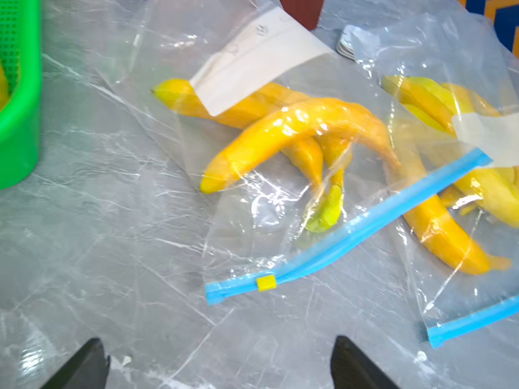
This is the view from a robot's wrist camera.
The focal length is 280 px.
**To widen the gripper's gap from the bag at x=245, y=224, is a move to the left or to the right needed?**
Left

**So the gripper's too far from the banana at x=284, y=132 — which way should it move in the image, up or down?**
Up

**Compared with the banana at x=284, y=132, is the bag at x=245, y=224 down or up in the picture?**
Down

